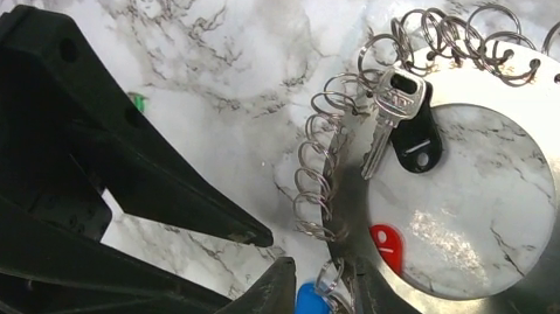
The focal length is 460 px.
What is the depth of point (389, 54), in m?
0.218
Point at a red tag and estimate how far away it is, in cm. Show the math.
Location: (387, 238)
Edge pixels: (380, 225), (401, 267)
Size in the image = √((401 − 380)² + (267 − 225)²) = 47 px
Physical size ≈ 2.3 cm
Depth = focal length × physical size / size in the image = 460 × 2.3 / 47 = 22.5 cm
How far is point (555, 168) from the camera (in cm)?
18.0
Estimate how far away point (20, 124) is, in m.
0.155
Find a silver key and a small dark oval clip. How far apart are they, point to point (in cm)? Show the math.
Silver key: pixel (400, 92), depth ≈ 21.1 cm
Small dark oval clip: pixel (415, 139), depth ≈ 20.7 cm
Gap across the image ≈ 2.3 cm
Depth gap = 21.1 − 20.7 = 0.4 cm
Total distance = √(gap across the image² + depth gap²) = √(2.3² + 0.4²) = 2.3 cm
